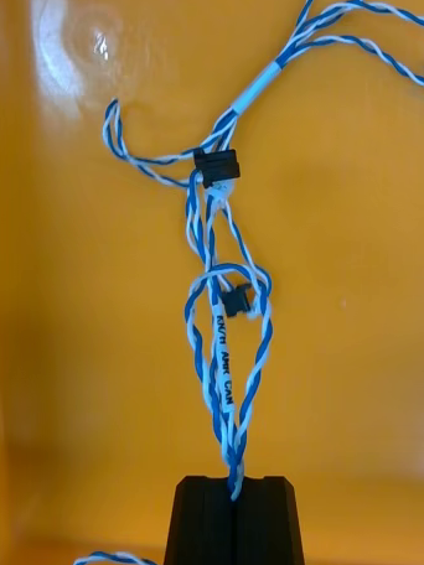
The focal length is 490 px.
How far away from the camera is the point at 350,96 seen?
15.4 cm

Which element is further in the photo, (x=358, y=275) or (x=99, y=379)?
(x=99, y=379)

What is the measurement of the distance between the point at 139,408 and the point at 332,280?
0.308ft

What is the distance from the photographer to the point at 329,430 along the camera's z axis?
0.646 ft

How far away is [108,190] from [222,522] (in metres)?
0.120

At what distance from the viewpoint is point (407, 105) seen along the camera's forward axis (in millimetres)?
153

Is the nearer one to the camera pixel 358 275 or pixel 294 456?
pixel 358 275

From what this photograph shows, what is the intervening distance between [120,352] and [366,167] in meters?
0.116

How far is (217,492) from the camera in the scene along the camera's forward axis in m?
0.100

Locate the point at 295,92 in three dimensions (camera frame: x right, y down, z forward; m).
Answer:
(0.027, -0.063, 0.156)

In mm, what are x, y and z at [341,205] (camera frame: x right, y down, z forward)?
(45, -27, 166)

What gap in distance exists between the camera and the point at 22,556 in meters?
0.227

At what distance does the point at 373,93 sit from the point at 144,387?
0.455 ft

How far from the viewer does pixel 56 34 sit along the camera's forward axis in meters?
0.160

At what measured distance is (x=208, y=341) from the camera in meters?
0.190

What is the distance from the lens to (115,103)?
16.5 centimetres

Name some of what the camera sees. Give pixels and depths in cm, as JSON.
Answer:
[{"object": "glossy bin", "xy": [420, 267], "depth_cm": 17.0}]

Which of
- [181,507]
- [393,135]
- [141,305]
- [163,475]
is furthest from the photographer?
[163,475]
